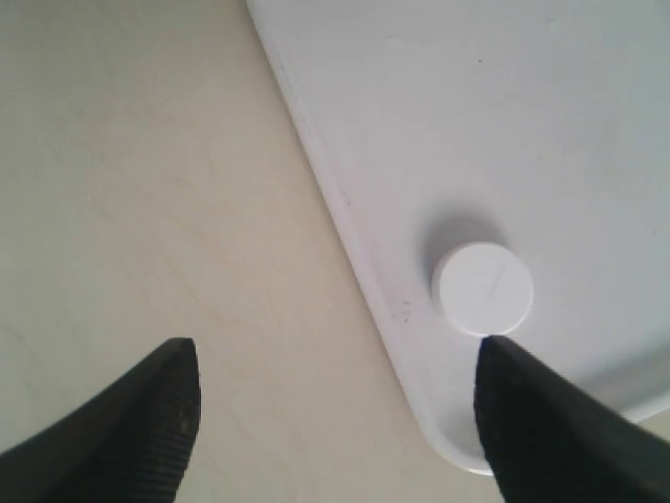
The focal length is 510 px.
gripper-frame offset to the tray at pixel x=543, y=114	9.3 centimetres right; 4.2 centimetres up; 13.1 centimetres forward
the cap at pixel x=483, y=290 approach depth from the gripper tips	8.5 centimetres
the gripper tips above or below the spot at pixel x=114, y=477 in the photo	above
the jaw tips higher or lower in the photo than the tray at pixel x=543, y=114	lower
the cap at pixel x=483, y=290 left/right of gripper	right
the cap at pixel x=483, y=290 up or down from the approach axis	down
